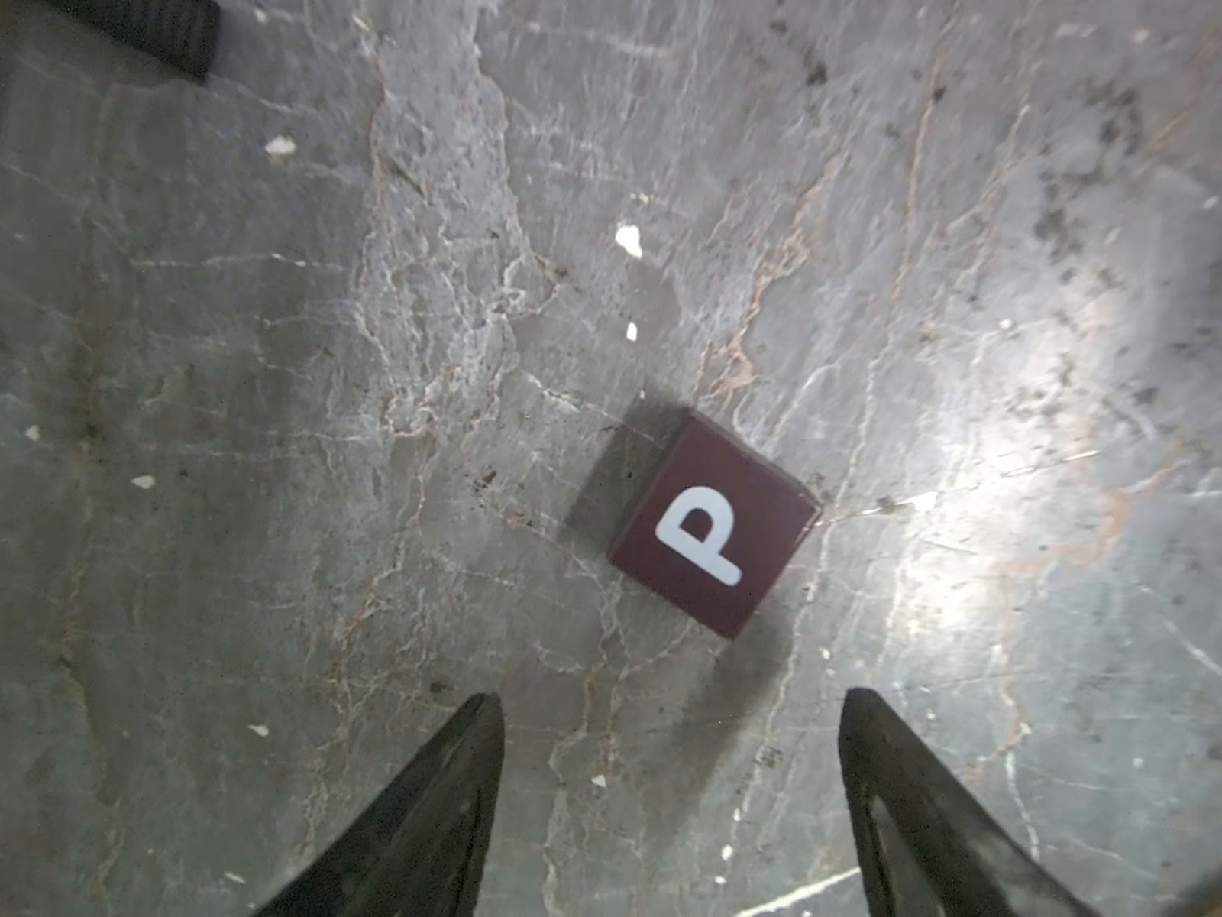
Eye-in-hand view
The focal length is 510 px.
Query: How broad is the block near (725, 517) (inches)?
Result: 1.1 inches.
